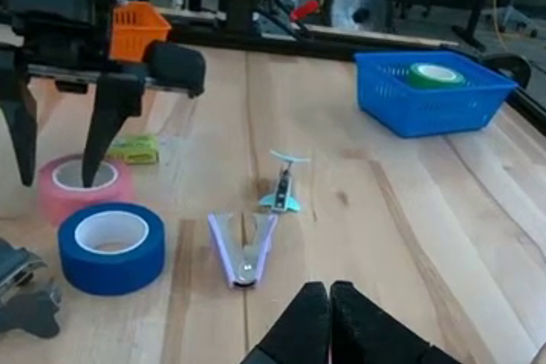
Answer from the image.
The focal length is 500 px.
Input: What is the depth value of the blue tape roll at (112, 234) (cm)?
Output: Around 29.7 centimeters.
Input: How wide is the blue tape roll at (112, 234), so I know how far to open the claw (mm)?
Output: 56 millimeters or so.
